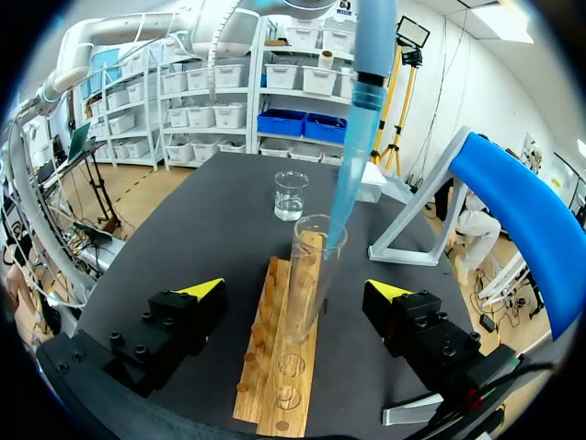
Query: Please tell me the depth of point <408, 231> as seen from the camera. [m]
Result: Approx. 0.405 metres.
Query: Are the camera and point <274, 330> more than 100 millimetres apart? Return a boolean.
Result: True
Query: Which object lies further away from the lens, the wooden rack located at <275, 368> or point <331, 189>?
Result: Point <331, 189>.
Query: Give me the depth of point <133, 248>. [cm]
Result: Approx. 28.2 centimetres.
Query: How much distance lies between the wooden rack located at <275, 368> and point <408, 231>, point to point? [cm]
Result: Approx. 41.6 centimetres.
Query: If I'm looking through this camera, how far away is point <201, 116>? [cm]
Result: Approx. 160.8 centimetres.
